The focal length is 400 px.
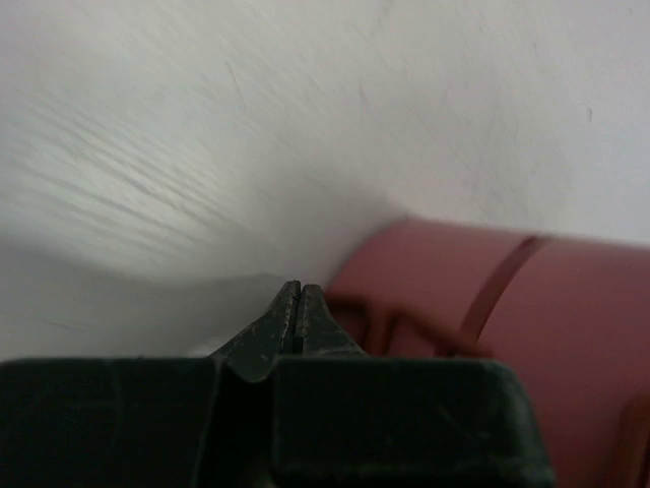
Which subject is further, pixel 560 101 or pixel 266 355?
pixel 560 101

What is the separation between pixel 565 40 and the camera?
0.291 meters

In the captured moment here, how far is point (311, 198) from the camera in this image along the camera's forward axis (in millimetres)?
161

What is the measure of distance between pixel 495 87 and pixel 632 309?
0.179 m

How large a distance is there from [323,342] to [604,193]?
0.448 metres

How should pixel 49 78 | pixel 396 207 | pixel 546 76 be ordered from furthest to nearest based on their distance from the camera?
1. pixel 546 76
2. pixel 396 207
3. pixel 49 78

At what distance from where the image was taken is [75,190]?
107 millimetres

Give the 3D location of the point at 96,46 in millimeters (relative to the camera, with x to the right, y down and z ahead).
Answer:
(-59, -54, 105)

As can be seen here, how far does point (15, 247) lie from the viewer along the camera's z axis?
0.101m

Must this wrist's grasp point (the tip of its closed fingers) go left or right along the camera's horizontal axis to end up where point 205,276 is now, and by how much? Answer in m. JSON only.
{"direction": "left", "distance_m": 0.033}

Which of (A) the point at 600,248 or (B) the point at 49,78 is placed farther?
(A) the point at 600,248

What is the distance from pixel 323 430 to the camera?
30 millimetres

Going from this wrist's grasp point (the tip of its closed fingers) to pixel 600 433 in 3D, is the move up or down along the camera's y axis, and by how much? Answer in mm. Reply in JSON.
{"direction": "down", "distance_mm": 25}

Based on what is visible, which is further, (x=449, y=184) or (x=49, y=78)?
(x=449, y=184)

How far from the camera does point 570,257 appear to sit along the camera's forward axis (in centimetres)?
12.3

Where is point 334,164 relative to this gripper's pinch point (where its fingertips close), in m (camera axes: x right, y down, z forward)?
(0.012, -0.051, 0.017)

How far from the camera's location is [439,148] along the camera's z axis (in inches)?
8.32

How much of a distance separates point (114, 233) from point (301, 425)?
0.340ft

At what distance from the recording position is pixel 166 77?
11.8cm

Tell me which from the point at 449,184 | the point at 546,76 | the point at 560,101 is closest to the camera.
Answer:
the point at 449,184

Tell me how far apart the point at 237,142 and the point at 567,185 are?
1.042 feet

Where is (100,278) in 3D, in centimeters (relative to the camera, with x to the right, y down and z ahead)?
(-6.3, 0.9, 11.5)

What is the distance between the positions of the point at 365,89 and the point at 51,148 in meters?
0.120

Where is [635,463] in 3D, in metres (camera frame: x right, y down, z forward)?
(0.068, 0.046, 0.085)

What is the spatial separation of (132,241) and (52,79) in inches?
1.83

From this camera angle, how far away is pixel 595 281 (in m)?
0.112

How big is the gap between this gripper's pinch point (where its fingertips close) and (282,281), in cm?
1.3
